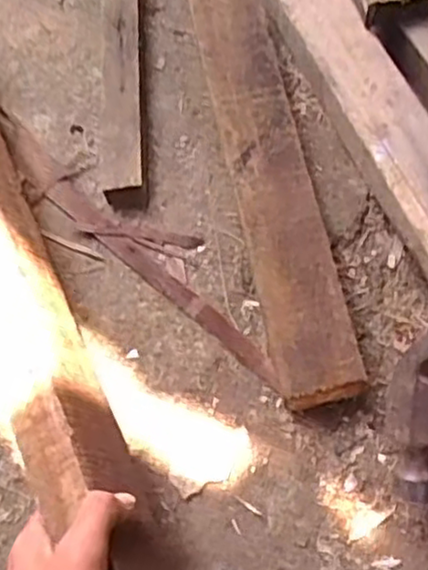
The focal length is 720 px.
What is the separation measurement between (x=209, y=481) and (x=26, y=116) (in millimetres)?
368

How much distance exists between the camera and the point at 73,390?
0.447m

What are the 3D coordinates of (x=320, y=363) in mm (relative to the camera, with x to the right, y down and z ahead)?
(74, 55, 494)

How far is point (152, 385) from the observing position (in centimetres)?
53.2

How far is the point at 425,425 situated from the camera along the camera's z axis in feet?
1.366

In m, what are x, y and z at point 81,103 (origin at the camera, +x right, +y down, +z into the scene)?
(-0.116, -0.157, 0.665)

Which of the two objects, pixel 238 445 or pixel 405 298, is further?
pixel 405 298

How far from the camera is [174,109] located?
0.656 m

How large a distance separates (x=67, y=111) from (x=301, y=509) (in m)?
0.403

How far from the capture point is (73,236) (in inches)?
23.67

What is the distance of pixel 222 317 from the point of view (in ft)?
1.830

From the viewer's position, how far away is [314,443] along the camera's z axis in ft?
1.657

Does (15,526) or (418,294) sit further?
(418,294)

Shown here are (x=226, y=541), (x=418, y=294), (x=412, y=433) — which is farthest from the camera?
(x=418, y=294)

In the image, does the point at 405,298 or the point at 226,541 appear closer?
the point at 226,541

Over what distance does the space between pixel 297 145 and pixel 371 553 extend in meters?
0.314

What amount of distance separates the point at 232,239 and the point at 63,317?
160mm

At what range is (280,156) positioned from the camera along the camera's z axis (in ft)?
1.892

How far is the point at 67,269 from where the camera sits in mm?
590

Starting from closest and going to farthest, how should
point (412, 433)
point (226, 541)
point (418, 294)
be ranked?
point (412, 433) → point (226, 541) → point (418, 294)

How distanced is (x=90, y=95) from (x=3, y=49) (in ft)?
0.361

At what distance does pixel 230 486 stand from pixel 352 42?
0.378 m

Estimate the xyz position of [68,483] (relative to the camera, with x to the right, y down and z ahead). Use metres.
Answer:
(-0.083, 0.115, 0.404)
